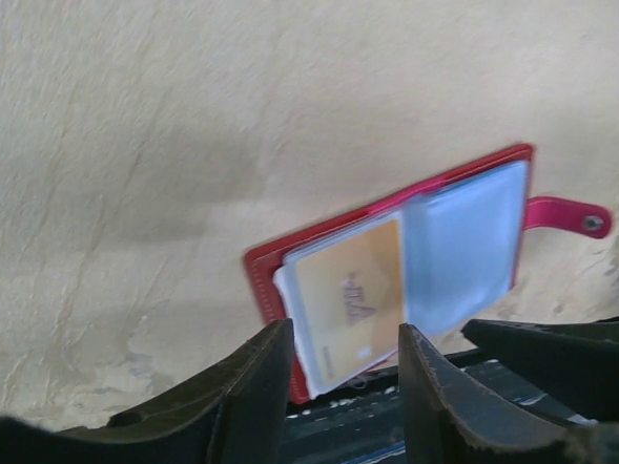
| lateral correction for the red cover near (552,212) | right |
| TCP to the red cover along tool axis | 120 mm |
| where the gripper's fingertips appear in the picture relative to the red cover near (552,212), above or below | below |
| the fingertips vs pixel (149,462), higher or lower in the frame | higher |
